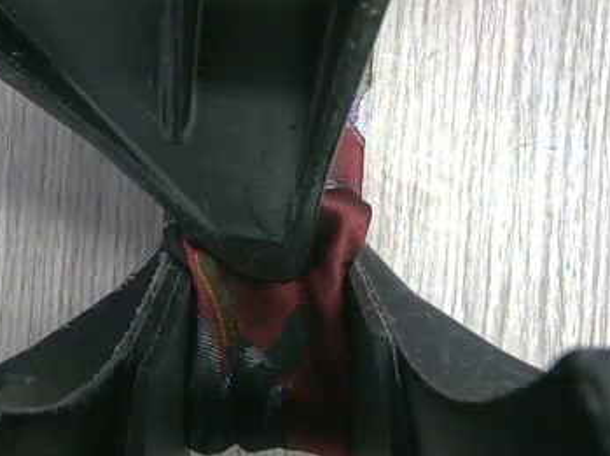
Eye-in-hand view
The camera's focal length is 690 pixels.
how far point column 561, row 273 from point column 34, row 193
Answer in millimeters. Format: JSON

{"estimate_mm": 121}

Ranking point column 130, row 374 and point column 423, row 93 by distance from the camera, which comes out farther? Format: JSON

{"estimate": "point column 423, row 93"}

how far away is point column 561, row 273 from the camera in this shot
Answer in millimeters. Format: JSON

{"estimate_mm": 161}

